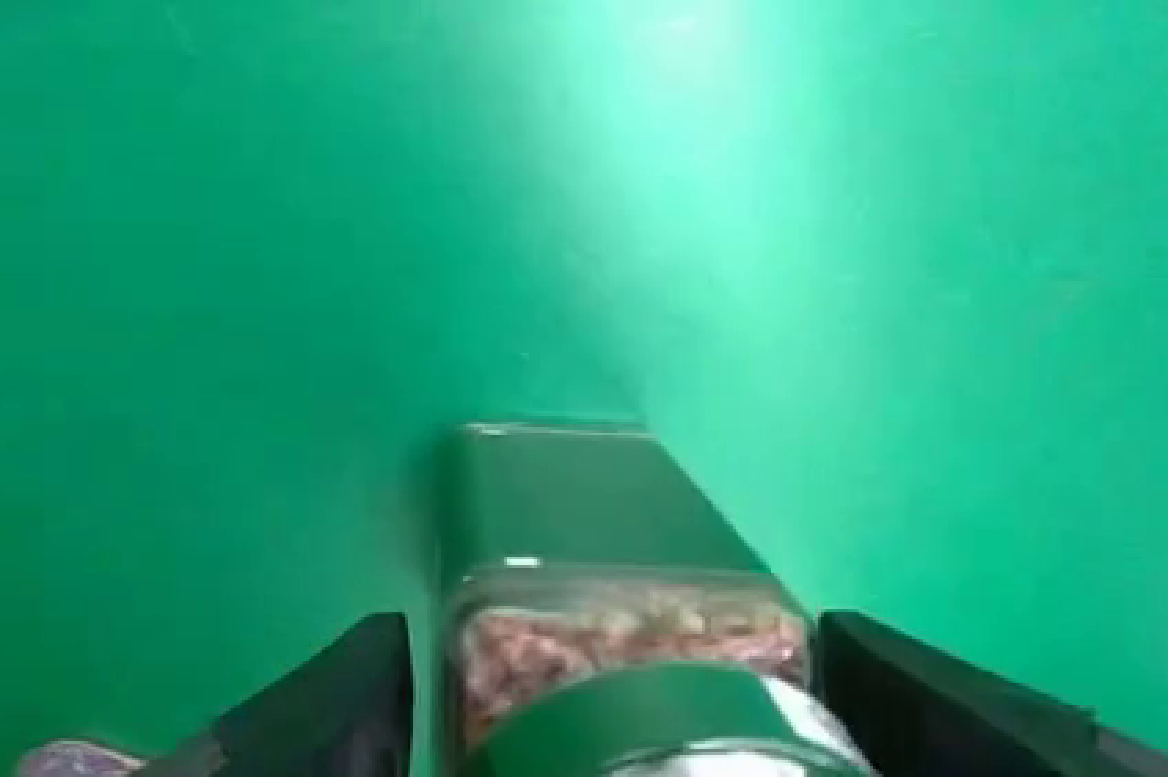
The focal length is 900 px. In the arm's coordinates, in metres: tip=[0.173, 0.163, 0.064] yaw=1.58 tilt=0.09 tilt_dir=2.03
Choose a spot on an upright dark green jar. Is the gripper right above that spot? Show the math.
Upright dark green jar: pixel (618, 591)
Going straight down, the gripper lands at: (630, 654)
Error right in the image ≈ -0.004 m
Error up in the image ≈ 0.013 m
Image right, in the arm's axes = (cos(yaw), sin(yaw)) = (cos(1.58), sin(1.58)) = (-0.009, 1.000)
Image up, in the arm's axes = (-sin(yaw), cos(yaw)) = (-1.000, -0.009)
Move = error right × image right + error up × image up = -0.004 × (-0.009, 1.000) + 0.013 × (-1.000, -0.009) = (-0.013, -0.004) m
Target = tip + move = (0.173, 0.163) + (-0.013, -0.004) = (0.160, 0.159) m
Length of the move = √((-0.013)² + (-0.004)²) = 0.014 m
Lined up (within 0.02 m)? 0.014 < 0.02, so yes
